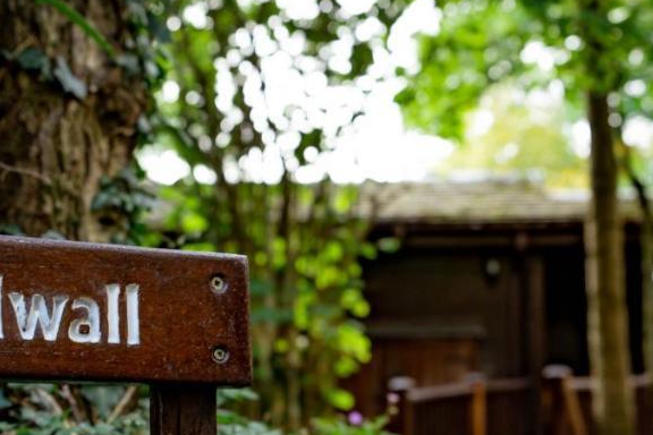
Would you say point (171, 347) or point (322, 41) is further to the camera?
point (322, 41)

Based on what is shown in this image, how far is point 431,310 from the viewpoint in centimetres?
1551

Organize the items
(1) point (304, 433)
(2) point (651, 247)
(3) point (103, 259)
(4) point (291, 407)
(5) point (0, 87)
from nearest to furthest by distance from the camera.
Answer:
(3) point (103, 259) → (5) point (0, 87) → (1) point (304, 433) → (4) point (291, 407) → (2) point (651, 247)

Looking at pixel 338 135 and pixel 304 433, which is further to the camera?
pixel 338 135

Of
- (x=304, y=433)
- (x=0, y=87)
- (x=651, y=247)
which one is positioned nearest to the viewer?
(x=0, y=87)

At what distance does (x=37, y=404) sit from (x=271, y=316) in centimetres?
250

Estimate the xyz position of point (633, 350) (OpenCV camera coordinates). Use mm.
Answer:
(4882, 2117, 16112)

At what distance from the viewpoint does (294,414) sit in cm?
628

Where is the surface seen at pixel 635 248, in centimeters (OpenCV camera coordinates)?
(496, 50, 1636)

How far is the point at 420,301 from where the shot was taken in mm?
15513

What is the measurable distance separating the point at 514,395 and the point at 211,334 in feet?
39.7

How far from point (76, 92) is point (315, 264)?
3.06 meters

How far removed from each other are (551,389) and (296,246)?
220 inches

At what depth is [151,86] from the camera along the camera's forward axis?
4.30 meters

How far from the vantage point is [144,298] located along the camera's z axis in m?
2.14

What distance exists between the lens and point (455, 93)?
7.95 metres

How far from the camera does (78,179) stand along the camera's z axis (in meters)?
3.91

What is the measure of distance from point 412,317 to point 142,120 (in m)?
11.6

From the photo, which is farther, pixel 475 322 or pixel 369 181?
pixel 475 322

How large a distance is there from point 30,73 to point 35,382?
2092 mm

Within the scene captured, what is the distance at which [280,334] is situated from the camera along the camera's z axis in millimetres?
6511

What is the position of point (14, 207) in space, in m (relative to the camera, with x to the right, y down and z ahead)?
(-1.13, -0.03, 3.81)

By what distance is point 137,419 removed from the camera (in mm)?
3508
